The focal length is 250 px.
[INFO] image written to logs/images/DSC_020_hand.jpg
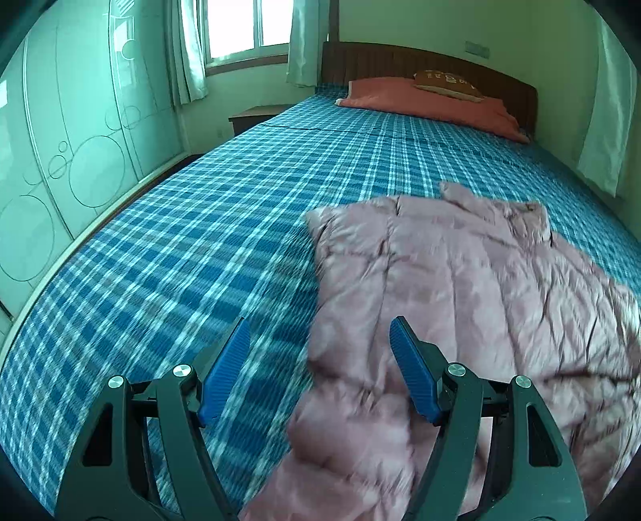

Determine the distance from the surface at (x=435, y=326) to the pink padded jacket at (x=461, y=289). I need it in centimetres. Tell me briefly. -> Around 4.5 centimeters.
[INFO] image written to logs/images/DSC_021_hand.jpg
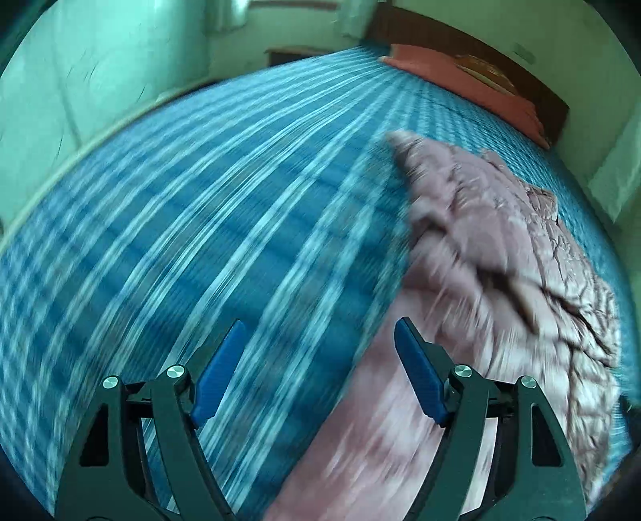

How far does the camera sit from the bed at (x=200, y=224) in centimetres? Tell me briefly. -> About 16.4 centimeters from the camera.
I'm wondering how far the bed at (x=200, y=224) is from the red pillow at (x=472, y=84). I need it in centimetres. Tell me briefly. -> It comes to 134.3 centimeters.
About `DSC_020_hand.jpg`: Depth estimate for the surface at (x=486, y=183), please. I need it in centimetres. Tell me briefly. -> The camera is 38.9 centimeters from the surface at (x=486, y=183).
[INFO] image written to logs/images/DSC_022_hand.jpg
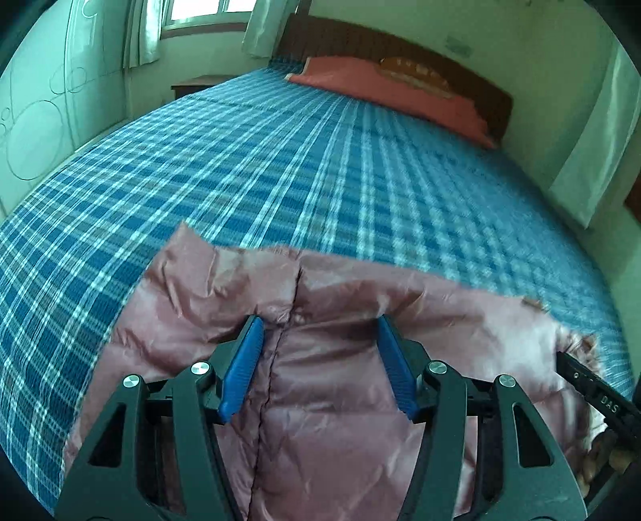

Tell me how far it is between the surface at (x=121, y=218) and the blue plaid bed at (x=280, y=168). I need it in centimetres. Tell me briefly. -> Approximately 19.0 centimeters.
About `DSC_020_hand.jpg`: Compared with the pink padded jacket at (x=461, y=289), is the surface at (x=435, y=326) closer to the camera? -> Yes
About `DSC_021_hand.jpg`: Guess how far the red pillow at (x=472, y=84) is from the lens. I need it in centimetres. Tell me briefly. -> The camera is 80.6 centimeters from the red pillow at (x=472, y=84).
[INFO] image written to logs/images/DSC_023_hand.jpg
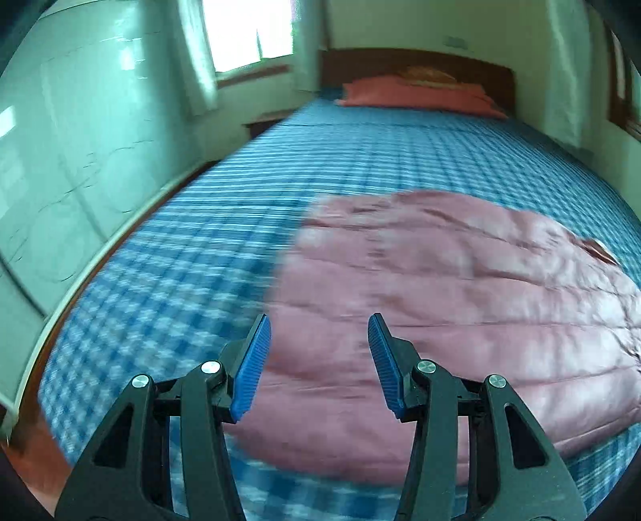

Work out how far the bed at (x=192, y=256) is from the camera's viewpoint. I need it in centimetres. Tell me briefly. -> The depth is 31.8 centimeters.
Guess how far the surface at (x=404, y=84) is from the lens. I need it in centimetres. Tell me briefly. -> 111.0 centimeters or so.
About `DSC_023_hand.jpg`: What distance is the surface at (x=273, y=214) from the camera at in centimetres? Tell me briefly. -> About 37.1 centimeters.
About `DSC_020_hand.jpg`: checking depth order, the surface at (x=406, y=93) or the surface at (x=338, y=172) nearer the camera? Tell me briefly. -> The surface at (x=338, y=172) is nearer.
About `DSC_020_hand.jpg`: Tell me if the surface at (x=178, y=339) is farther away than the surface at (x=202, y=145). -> No
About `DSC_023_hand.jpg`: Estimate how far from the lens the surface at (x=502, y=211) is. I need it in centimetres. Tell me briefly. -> Approximately 28.6 centimeters.
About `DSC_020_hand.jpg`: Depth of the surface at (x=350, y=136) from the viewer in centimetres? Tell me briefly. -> About 54.0 centimeters from the camera.
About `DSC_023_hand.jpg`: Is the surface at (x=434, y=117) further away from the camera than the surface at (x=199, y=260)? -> Yes
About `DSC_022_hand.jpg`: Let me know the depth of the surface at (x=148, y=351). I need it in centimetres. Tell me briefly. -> Roughly 9.5 centimeters from the viewpoint.
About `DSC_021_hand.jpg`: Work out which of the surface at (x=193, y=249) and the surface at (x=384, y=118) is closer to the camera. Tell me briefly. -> Looks like the surface at (x=193, y=249).
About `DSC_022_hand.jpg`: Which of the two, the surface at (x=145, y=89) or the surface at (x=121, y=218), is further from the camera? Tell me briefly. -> Farther: the surface at (x=145, y=89)
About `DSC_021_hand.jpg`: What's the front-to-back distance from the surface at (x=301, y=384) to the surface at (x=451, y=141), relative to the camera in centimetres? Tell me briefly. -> Around 24.2 centimeters deeper.
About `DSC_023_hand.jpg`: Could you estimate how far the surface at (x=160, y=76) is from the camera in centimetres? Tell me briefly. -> Close to 134.0 centimeters.
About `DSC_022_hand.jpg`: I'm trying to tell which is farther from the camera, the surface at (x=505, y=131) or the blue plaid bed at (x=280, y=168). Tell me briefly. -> The surface at (x=505, y=131) sits farther back.
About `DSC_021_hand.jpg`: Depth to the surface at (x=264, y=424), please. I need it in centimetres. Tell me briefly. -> Roughly 10.4 centimeters.
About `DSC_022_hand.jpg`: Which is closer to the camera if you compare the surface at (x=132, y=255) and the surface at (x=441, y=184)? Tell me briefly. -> the surface at (x=132, y=255)
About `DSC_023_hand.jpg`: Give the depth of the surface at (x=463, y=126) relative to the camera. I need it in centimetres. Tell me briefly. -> It's roughly 77.4 centimeters from the lens.
